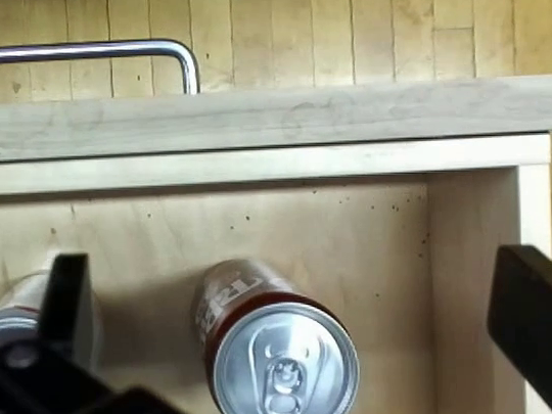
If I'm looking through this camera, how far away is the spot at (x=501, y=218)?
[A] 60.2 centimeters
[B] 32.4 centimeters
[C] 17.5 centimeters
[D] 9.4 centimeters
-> B
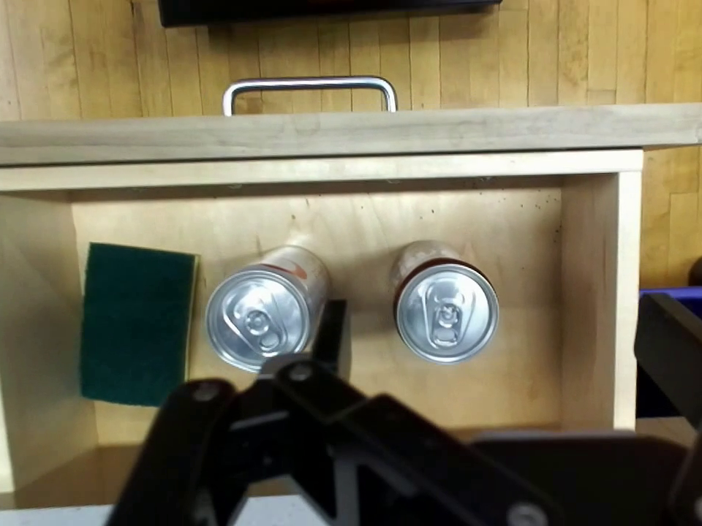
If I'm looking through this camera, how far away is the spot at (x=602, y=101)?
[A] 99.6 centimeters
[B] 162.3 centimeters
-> A
